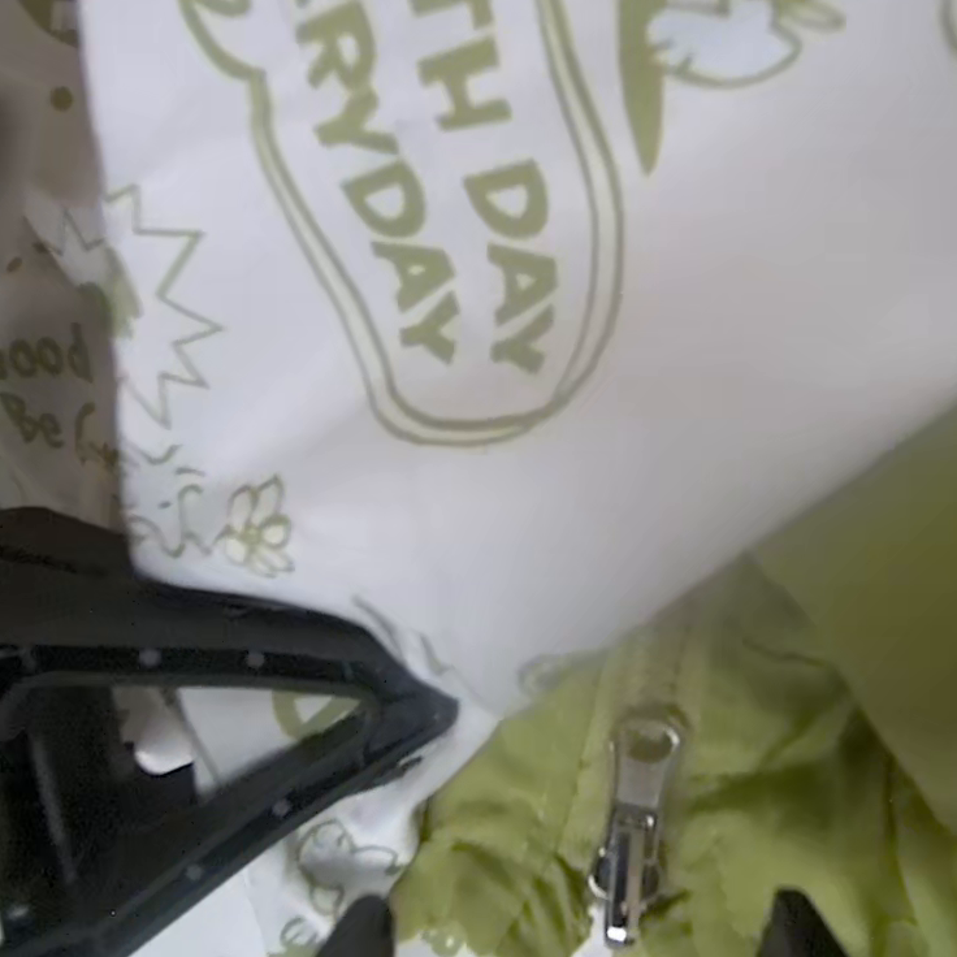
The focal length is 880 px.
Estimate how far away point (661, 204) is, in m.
0.086
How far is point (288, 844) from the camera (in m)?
0.169
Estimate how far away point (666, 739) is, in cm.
13.9
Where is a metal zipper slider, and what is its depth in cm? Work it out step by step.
Position in the image: (640, 739)
Edge pixels: (617, 948), (649, 713)
Span in the image = √((649 - 617)² + (948 - 713)²) = 237 px
Actual span ≈ 3.8 cm
Depth = focal length · actual span / span in the image = 880 · 3.8 / 237 = 14.1 cm
